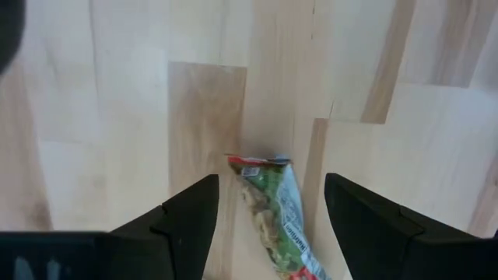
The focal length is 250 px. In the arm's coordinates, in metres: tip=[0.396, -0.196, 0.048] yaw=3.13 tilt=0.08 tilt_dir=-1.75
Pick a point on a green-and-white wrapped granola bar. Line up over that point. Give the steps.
Green-and-white wrapped granola bar: at (274, 214)
Where the gripper would land: (266, 150)
Offset right in the image ≈ 0.003 m
Offset up in the image ≈ -0.030 m
Image right, in the arm's axes = (cos(yaw), sin(yaw)) = (cos(3.13), sin(3.13)) = (-1.000, 0.012)
Image up, in the arm's axes = (-sin(yaw), cos(yaw)) = (-0.012, -1.000)
Move = offset right × image right + offset up × image up = 0.003 × (-1.000, 0.012) + (-0.030) × (-0.012, -1.000) = (-0.003, 0.030) m
New position = tip + move = (0.396, -0.196) + (-0.003, 0.030) = (0.393, -0.166) m
Distance to move = √((-0.003)² + 0.030²) = 0.030 m
Lined up to begin with (within 0.02 m)? 0.030 ≥ 0.02, so no
